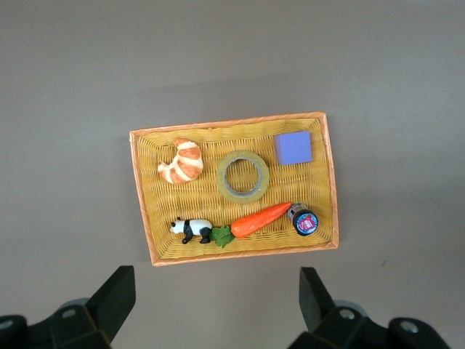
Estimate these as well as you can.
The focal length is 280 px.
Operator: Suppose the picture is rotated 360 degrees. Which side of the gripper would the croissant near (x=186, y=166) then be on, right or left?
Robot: Left
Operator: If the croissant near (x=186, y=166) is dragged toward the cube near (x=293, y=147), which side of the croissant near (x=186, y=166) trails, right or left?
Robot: Left
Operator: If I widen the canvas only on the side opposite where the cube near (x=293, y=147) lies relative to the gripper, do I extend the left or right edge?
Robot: Left
